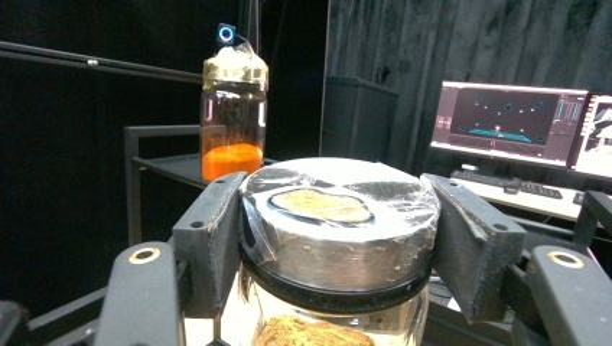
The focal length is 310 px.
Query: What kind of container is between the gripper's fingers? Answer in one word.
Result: Jar
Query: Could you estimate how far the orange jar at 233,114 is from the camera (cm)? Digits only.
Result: 26.2
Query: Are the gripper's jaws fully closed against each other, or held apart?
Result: Held apart
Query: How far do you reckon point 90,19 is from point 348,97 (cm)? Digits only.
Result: 118.9
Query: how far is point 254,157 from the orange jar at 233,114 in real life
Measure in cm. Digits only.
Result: 4.1
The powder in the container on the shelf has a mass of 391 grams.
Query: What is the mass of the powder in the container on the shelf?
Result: 391 grams
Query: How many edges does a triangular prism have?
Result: Nine edges
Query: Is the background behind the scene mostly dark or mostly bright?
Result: Mostly dark
